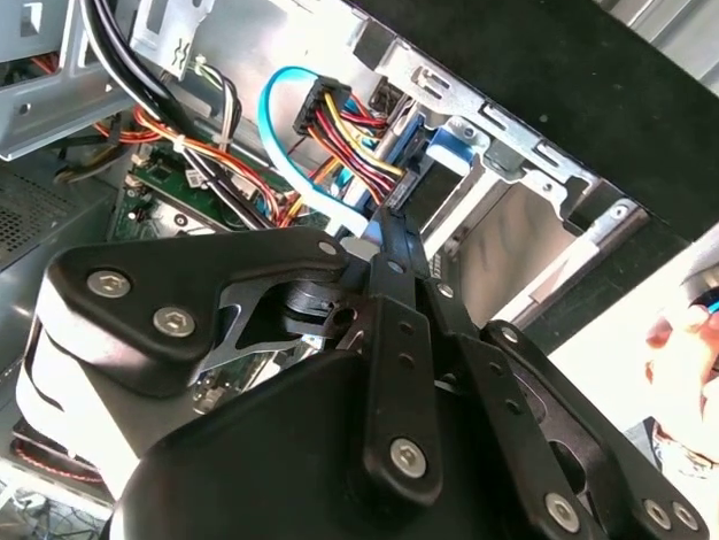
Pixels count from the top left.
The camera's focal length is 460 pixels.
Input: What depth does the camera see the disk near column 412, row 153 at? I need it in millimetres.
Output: Approx. 174 millimeters
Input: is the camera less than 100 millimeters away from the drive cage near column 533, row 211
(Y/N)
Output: N
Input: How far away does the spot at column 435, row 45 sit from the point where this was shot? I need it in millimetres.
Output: Approx. 131 millimeters
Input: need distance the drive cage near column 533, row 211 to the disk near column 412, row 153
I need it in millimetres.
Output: Approx. 120 millimeters
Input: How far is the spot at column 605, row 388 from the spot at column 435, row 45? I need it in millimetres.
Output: Approx. 401 millimeters
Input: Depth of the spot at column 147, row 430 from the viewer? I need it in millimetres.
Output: Approx. 70 millimeters
